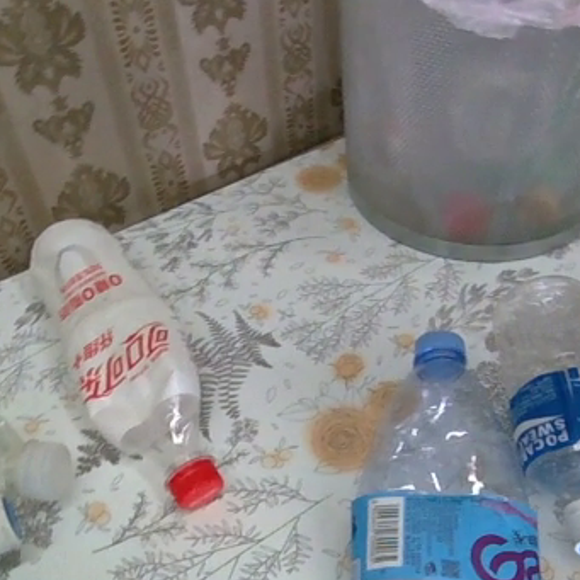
Input: Looking through the camera, which side of the white bottle located at 123,341 does the blue-labelled bottle located at 444,523 not sit on, right or left? Return JSON.
Output: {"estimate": "left"}
Input: If the white bottle located at 123,341 and the blue-labelled bottle located at 444,523 swapped places, on which side of the blue-labelled bottle located at 444,523 would the white bottle located at 123,341 then be in the image, right or left? Return JSON.
Output: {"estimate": "right"}
Input: A horizontal line sweeps down the photo from the top edge. Which of the blue-labelled bottle located at 444,523 or the white bottle located at 123,341 does it touch first? Return JSON.
Output: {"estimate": "the white bottle"}
